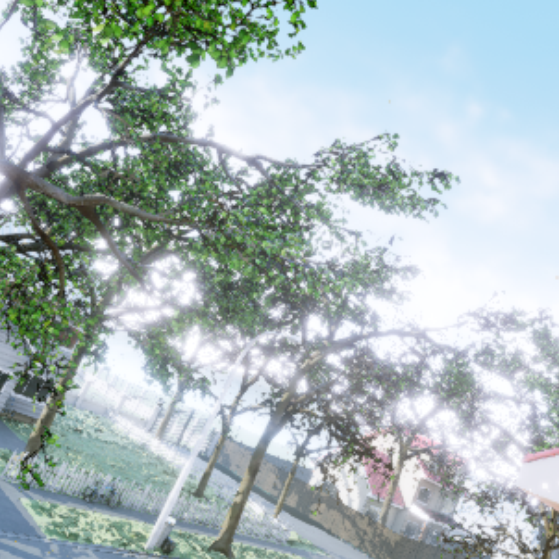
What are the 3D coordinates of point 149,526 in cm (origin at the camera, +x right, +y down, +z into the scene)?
(-495, 966, 2327)

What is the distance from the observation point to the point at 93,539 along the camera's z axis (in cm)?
1941

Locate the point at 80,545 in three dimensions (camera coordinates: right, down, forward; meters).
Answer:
(-6.01, 8.20, 18.51)

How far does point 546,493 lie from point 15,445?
25581 millimetres

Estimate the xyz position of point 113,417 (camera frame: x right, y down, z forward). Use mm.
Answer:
(-12445, 10665, 46171)

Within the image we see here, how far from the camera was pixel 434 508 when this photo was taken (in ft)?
169

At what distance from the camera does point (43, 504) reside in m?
20.4

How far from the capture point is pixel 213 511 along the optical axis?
90.2 feet

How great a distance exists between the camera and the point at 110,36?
517 centimetres

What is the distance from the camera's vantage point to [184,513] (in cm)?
2636

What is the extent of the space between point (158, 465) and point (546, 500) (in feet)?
110

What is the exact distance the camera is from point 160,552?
21.1 metres

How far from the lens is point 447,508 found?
53.1 metres

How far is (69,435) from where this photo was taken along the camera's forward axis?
109ft
